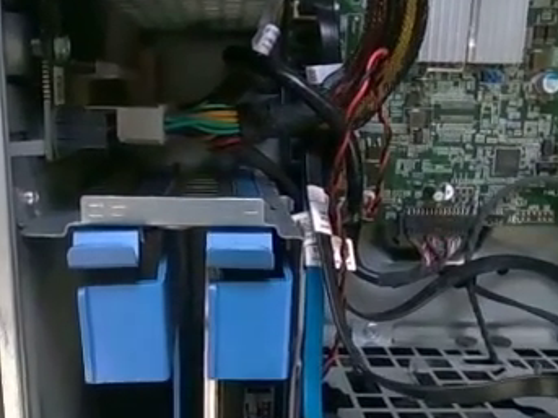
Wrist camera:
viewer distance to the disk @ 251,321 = 16 centimetres.
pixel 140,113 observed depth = 20 centimetres.
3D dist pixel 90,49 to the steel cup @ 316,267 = Not in the image.
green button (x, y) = Not visible.
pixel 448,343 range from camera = 32 centimetres.
